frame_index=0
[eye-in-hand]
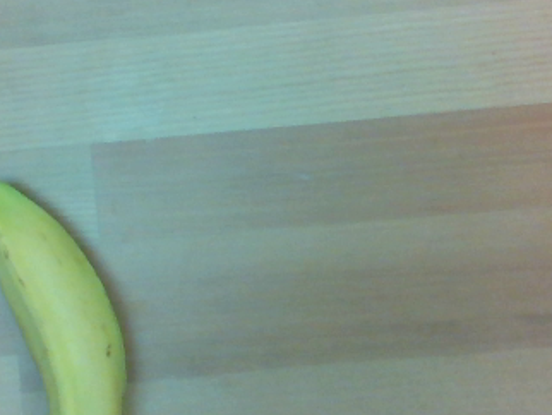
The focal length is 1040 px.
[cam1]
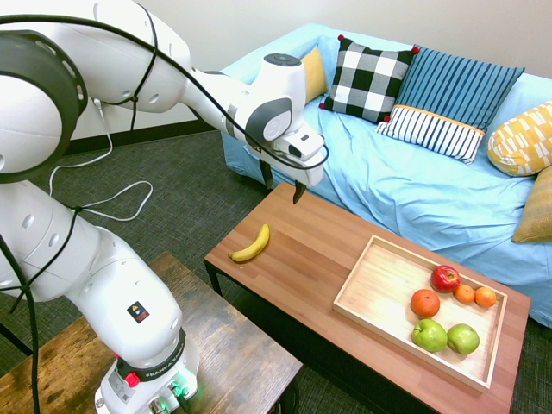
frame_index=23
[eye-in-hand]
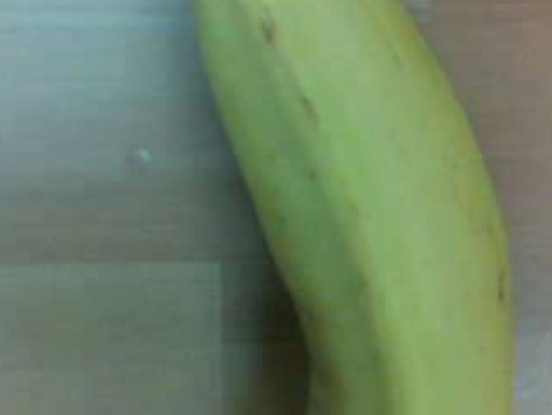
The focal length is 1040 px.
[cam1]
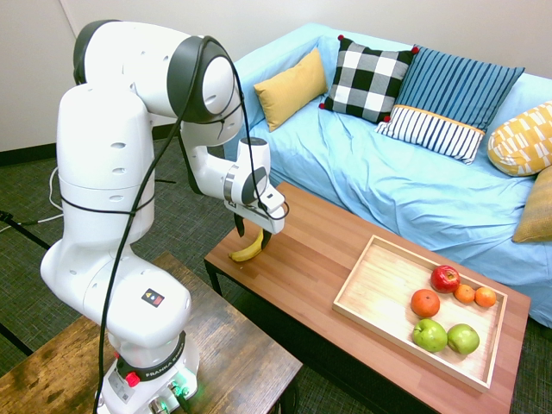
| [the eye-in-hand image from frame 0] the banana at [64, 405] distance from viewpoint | 411 millimeters. |
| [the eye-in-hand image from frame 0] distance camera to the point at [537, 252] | 445 millimeters. |
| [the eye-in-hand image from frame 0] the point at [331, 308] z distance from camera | 439 millimeters. |
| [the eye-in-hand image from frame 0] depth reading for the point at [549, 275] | 445 millimeters. |
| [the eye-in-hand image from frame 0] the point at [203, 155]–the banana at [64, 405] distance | 118 millimeters. |
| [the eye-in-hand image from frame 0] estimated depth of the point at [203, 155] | 439 millimeters. |
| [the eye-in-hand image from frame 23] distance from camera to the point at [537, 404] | 211 millimeters. |
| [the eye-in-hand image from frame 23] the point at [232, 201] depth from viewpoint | 199 millimeters. |
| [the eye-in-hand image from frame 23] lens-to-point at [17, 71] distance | 191 millimeters. |
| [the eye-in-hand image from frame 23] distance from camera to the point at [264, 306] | 202 millimeters. |
